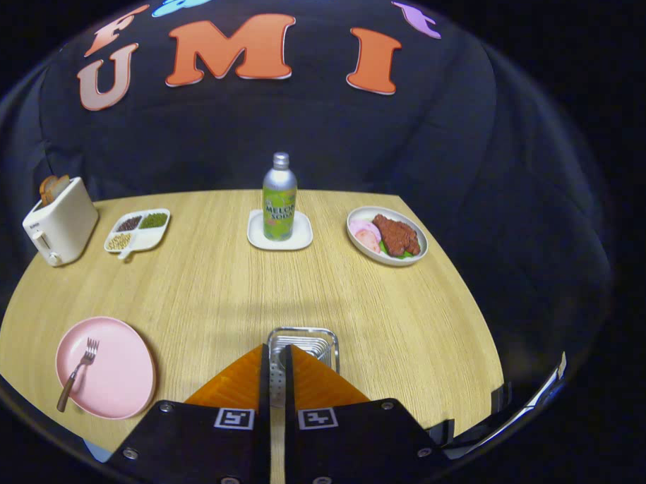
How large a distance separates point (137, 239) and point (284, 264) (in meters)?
0.326

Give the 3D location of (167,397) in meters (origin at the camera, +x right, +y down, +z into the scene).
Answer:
(-0.181, 0.225, 0.173)

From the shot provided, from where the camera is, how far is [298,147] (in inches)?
24.19

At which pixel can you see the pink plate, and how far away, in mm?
(123, 387), 154 mm

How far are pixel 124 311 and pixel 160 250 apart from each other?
0.579 ft

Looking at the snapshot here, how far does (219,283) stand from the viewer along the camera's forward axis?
0.353 m

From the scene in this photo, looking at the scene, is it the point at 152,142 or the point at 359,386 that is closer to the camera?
the point at 359,386

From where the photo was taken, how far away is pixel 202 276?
35.8cm

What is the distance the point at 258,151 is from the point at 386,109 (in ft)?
1.327

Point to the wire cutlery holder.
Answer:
[304, 336]

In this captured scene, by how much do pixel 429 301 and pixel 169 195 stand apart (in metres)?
0.762

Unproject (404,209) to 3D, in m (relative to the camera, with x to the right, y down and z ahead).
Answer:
(0.255, -0.115, 0.684)

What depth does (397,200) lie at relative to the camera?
2.413ft

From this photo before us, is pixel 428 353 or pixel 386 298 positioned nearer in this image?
pixel 428 353

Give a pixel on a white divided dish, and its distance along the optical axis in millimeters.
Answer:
[138,230], 397 millimeters

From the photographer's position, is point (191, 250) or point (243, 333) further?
point (191, 250)

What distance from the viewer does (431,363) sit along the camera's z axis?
0.289 metres

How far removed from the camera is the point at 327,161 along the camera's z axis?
66.1 centimetres

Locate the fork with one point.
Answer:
(64,395)

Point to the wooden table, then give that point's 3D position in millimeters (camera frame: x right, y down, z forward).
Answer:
(215, 288), at (-174, 88, 342)

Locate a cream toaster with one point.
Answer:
(60,221)

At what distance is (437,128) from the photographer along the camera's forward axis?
593 mm

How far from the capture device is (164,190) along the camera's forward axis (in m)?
0.631
